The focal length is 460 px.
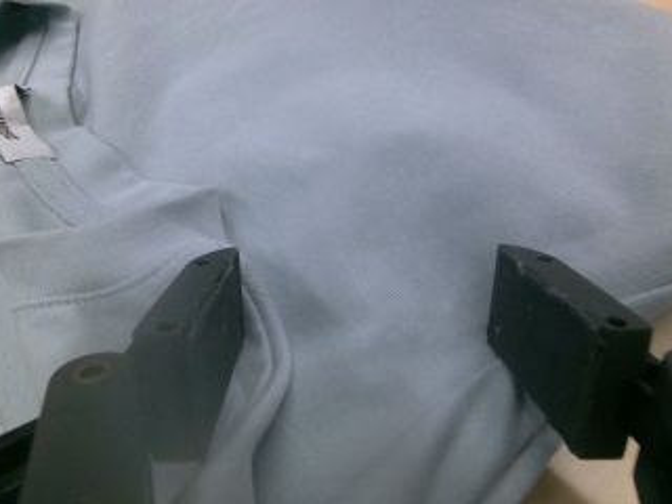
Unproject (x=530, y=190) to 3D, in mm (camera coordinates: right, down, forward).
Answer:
(51, -16, 120)

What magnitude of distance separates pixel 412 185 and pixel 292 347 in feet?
0.188

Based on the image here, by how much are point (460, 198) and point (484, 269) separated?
0.023 meters

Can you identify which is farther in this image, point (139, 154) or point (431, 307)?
point (139, 154)

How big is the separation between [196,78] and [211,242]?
0.084 meters

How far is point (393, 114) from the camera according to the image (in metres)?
0.151

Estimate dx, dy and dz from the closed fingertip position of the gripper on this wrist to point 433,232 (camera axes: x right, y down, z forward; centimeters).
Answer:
(1.9, -1.2, 1.0)

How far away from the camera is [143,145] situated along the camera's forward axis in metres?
0.171

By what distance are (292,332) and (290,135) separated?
3.01 inches

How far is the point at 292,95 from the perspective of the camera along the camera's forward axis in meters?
0.169

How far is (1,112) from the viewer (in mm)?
179

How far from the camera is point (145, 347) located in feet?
0.224

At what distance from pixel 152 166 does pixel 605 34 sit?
0.168 metres

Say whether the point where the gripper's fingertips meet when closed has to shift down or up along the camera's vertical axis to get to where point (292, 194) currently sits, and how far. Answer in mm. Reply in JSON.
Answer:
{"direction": "up", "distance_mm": 24}

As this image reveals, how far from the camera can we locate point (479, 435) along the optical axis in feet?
0.296

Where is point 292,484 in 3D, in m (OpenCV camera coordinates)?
(-0.009, 0.047, 0.092)

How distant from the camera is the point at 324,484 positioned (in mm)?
91

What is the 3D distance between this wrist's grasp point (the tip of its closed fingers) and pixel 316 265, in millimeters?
15

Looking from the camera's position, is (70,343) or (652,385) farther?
(70,343)

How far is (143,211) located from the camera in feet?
0.458

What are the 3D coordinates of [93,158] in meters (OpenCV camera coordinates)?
(-0.091, -0.035, 0.168)

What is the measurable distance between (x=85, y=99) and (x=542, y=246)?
0.184 metres

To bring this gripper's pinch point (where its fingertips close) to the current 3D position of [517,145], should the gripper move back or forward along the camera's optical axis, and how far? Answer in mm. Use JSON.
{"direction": "forward", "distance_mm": 19}

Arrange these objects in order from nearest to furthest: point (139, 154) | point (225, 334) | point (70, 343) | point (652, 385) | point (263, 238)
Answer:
point (652, 385), point (225, 334), point (70, 343), point (263, 238), point (139, 154)

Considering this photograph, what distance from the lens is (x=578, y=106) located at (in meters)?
0.144

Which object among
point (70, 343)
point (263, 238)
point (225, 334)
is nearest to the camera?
point (225, 334)

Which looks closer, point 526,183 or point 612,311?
point 612,311
